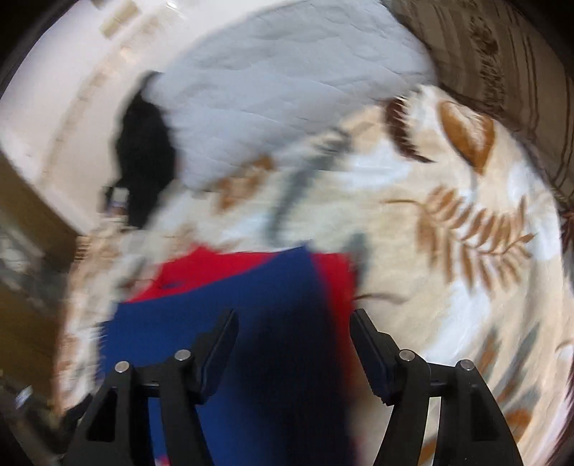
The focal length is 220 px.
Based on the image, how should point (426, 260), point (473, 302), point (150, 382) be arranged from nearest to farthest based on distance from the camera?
point (150, 382)
point (473, 302)
point (426, 260)

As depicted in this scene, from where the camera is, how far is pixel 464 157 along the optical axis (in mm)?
195

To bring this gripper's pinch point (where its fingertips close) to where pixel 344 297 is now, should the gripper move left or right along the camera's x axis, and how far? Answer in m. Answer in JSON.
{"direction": "right", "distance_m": 0.045}

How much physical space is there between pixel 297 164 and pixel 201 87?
0.797ft

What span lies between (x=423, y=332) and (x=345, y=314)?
67mm

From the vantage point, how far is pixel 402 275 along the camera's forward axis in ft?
0.584

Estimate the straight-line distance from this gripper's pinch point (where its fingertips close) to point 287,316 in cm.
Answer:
6.4

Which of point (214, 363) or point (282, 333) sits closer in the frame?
point (214, 363)

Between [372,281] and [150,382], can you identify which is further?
[372,281]

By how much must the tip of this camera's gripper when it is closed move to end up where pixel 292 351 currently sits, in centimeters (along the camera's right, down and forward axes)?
(0.0, 4.6, 4.2)

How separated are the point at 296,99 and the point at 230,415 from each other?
0.401 meters

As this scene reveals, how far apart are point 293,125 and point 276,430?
1.218ft

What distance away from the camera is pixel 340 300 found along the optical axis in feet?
0.589

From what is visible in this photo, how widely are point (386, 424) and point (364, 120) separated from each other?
363 mm

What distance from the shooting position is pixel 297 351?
0.555ft

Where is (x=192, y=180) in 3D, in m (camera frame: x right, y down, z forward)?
(-0.192, -0.138, 0.384)

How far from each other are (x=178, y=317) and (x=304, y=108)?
34.1cm

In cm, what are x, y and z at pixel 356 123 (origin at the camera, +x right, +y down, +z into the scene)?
(9.8, -19.1, 27.9)

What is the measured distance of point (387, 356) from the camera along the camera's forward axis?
7.4 centimetres

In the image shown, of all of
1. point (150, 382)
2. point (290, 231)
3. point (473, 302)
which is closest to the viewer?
point (150, 382)

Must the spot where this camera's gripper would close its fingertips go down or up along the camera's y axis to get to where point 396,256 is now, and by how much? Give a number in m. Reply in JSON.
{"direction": "up", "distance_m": 0.032}

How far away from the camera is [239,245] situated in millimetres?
301

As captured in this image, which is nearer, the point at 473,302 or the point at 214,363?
the point at 214,363

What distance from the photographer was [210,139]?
0.326 meters

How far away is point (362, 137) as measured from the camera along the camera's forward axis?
0.273m

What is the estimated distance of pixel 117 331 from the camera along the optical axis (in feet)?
0.916

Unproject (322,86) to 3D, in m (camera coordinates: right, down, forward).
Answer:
(0.048, -0.248, 0.263)
